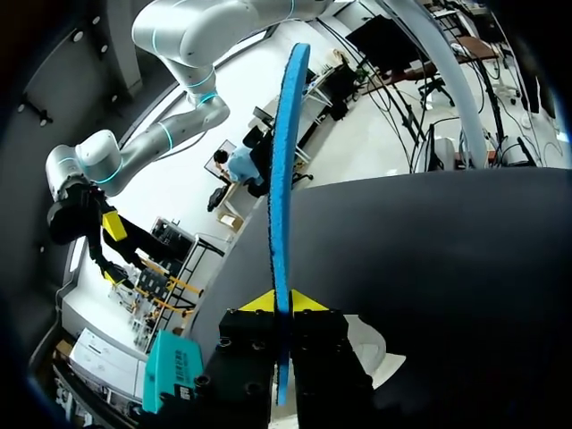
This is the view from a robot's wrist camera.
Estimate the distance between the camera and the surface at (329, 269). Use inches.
Roughly 12.7 in
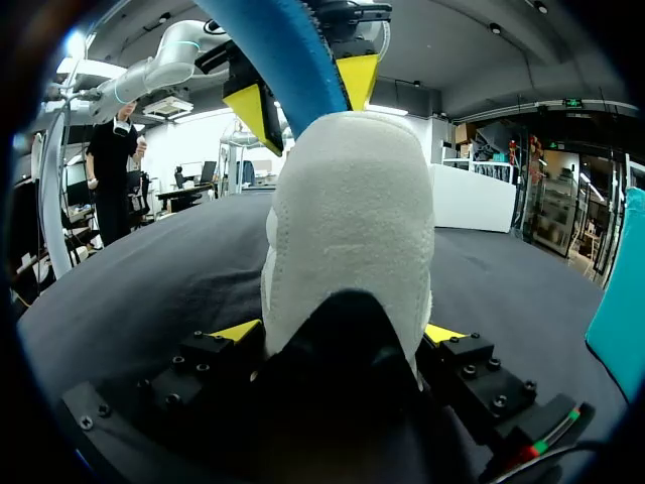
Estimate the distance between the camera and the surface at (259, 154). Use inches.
Roughly 164.8 in
